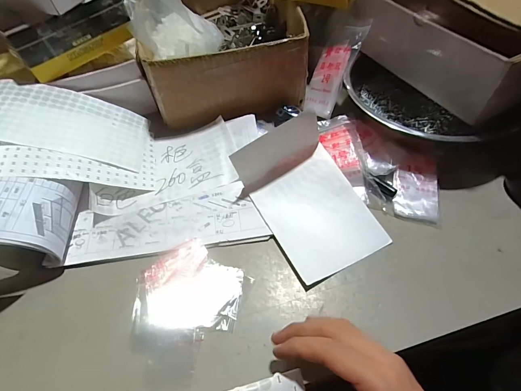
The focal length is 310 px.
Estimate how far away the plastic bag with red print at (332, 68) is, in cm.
49.7
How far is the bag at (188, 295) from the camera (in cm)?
35.3
